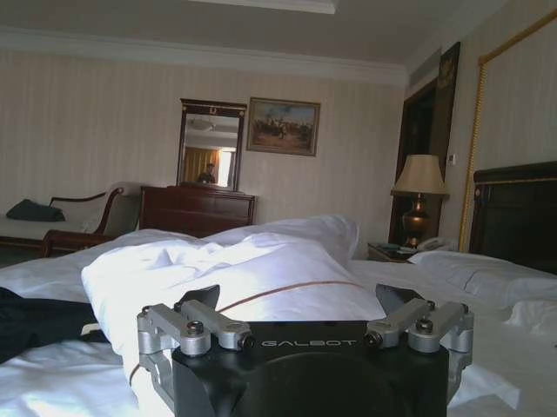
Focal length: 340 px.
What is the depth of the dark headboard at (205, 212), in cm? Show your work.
True span ≈ 108.6 cm
Opposite edges: (141, 207), (252, 216)
Apparent span = √((252 - 141)² + (216 - 207)²) = 111 px
Depth = focal length × true span / apparent span = 340 × 108.6 / 111 = 332.6 cm
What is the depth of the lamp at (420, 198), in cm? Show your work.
True span ≈ 53.8 cm
Opposite edges: (410, 156), (428, 226)
Apparent span = √((428 - 410)² + (226 - 156)²) = 72 px
Depth = focal length × true span / apparent span = 340 × 53.8 / 72 = 254.1 cm
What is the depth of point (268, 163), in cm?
373.5
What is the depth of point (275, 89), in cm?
369.3
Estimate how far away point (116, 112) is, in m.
3.704
